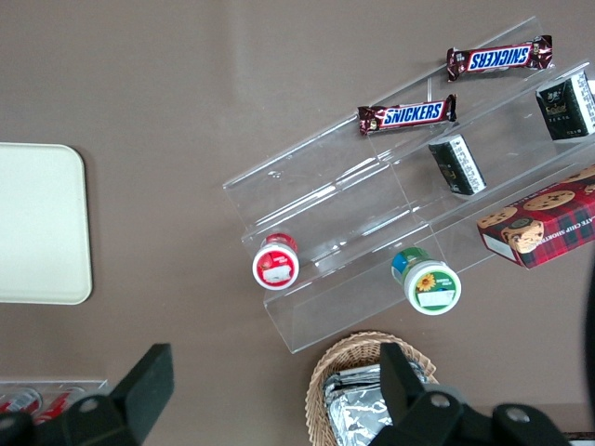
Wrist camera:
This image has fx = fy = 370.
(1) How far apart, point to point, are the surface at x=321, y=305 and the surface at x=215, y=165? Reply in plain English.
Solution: The distance separating the surface at x=321, y=305 and the surface at x=215, y=165 is roughly 10.5 inches.
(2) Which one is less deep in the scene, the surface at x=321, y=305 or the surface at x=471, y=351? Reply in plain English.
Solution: In the depth comparison of the surface at x=321, y=305 and the surface at x=471, y=351, the closer one is the surface at x=321, y=305.
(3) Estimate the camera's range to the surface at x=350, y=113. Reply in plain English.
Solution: The camera is separated from the surface at x=350, y=113 by 22.0 inches.
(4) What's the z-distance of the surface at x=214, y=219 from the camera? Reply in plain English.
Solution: In camera coordinates, the surface at x=214, y=219 has a depth of 23.1 inches.
